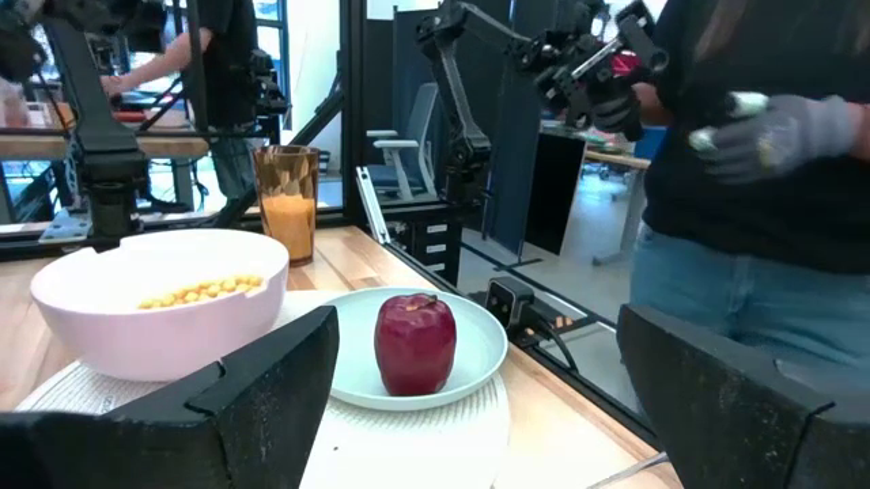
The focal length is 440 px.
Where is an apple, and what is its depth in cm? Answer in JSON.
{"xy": [415, 330], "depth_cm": 32.5}
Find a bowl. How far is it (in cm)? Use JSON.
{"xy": [150, 345], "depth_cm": 31.1}
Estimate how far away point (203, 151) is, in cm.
197.9
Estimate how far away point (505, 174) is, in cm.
341.1
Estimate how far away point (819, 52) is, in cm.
47.8
